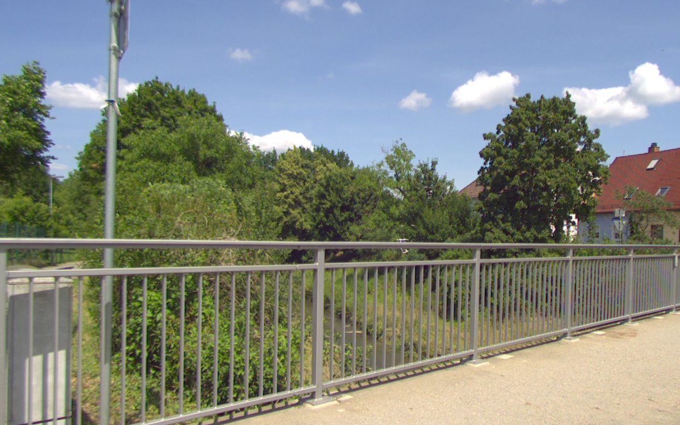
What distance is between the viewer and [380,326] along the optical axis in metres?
34.7

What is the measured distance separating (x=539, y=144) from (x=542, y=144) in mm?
1471

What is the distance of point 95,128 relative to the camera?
61231mm

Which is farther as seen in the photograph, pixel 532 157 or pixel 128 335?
pixel 532 157

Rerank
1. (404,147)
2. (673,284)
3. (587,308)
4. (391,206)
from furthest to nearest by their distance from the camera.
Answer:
(404,147)
(391,206)
(673,284)
(587,308)

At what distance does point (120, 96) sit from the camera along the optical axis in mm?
3654

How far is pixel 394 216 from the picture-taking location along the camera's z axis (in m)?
50.7

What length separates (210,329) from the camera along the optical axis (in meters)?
6.28

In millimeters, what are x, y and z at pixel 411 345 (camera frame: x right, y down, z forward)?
(4022, 7188, 29134)

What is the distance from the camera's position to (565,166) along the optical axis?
3260 cm

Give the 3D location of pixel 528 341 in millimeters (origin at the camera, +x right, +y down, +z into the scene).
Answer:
(9831, 6433, 26816)

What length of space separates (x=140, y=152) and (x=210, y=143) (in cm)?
468

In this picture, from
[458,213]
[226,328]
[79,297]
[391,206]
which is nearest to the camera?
[79,297]

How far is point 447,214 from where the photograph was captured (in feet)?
138

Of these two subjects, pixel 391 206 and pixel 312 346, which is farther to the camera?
pixel 391 206

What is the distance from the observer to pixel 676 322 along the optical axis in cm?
860

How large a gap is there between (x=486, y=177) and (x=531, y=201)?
142 inches

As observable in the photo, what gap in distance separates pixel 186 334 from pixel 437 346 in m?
22.8

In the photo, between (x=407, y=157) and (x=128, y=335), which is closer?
(x=128, y=335)

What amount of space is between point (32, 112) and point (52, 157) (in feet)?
5.75

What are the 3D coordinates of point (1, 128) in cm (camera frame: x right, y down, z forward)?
(-975, -229, 1591)

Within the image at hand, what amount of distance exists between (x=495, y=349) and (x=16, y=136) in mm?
20283

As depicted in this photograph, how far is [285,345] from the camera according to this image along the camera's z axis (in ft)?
80.1
